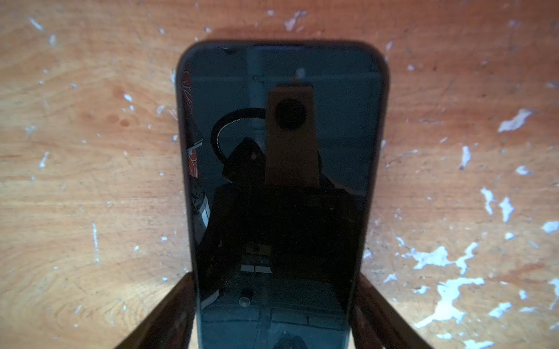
Find the distance between the spot at pixel (116, 137) and the spot at pixel (131, 203). Give it in inches.
Answer:
Best guess: 1.2 inches.
Find the distance between the spot at pixel (273, 330) and the spot at pixel (380, 290). Give it in inches.
Answer:
Best guess: 2.2 inches.
Find the distance between the spot at pixel (495, 71) and the spot at pixel (162, 283). Give it in inches.
Answer:
Best guess: 6.7 inches.
Compute the depth of the spot at pixel (131, 203) in camera coordinates. Give it in inches.
Answer:
Maybe 3.7 inches.
